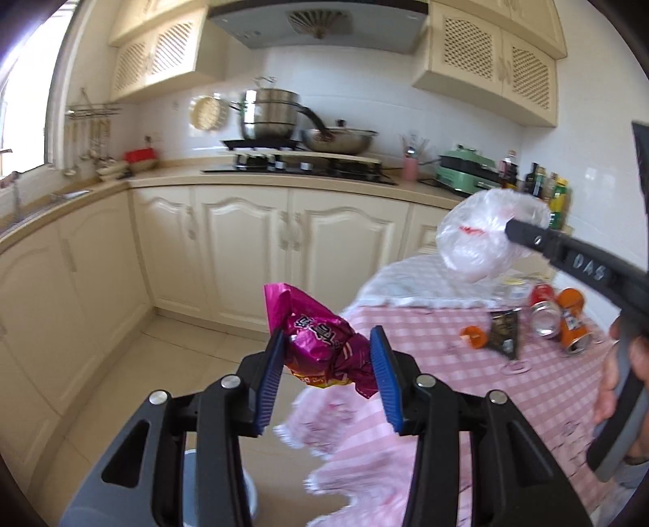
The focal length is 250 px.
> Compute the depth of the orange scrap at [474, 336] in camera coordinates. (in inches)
I'd estimate 10.6 inches.
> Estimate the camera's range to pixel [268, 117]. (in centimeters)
It's about 90.0 centimeters away.
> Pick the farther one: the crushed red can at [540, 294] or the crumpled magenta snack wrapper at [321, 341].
The crushed red can is the farther one.
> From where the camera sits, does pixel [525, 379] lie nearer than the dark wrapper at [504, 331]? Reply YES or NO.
YES
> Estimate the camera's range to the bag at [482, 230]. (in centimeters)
It's 17.8 centimeters away.
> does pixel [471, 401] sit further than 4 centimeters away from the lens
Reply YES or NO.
YES
